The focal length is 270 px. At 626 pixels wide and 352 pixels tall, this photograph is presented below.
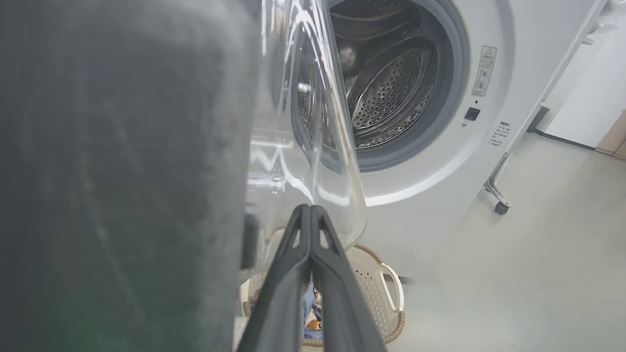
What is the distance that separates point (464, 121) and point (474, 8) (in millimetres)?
161

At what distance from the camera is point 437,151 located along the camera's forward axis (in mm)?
461

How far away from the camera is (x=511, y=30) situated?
35.5cm

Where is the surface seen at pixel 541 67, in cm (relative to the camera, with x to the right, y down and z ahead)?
(32.0, -15.1, 37.4)

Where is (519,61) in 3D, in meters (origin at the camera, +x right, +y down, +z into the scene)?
(0.288, -0.160, 0.373)

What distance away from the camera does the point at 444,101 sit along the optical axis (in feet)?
1.39

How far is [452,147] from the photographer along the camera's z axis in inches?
17.92

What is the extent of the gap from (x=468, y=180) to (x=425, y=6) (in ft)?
0.94

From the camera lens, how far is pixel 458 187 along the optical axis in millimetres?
481

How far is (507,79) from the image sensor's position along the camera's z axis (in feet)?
1.27

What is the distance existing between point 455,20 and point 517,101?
0.502 feet

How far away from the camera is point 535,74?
14.88 inches

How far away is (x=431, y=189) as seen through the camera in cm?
48.6

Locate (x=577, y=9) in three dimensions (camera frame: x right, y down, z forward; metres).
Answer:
(0.343, -0.215, 0.333)

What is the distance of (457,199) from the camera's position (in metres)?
0.50

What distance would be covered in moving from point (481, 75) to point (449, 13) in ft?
0.33

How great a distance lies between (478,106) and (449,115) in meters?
0.04
